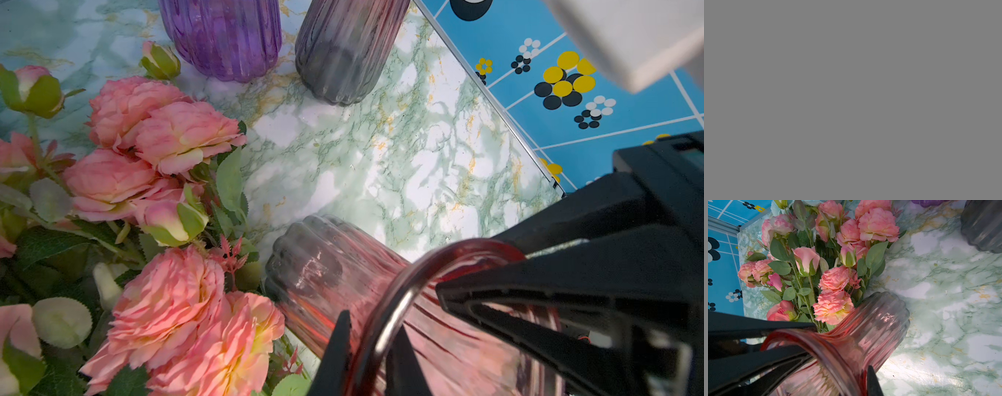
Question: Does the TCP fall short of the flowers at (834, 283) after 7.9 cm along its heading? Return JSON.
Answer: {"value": true}

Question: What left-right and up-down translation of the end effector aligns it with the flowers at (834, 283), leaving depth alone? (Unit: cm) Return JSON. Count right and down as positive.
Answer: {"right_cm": -4.0, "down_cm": -2.5}

